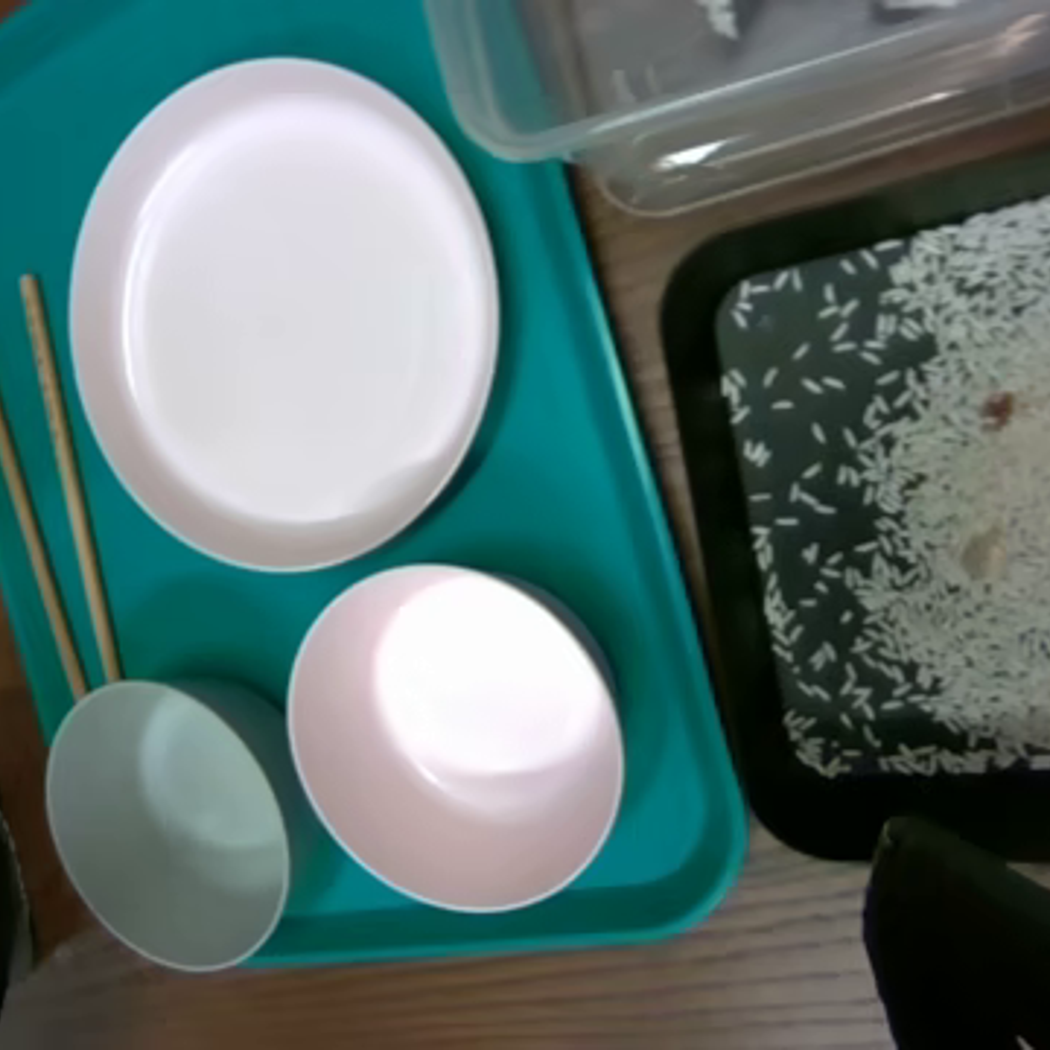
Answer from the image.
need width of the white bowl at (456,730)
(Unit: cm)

11.8cm

